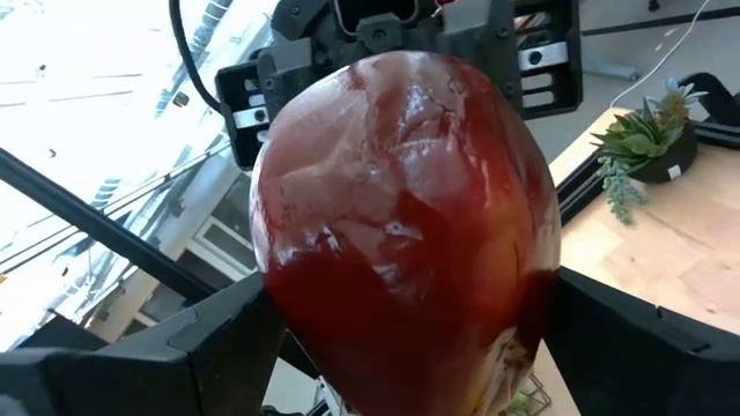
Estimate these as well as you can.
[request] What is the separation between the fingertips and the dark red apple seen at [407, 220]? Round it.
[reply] 5 cm
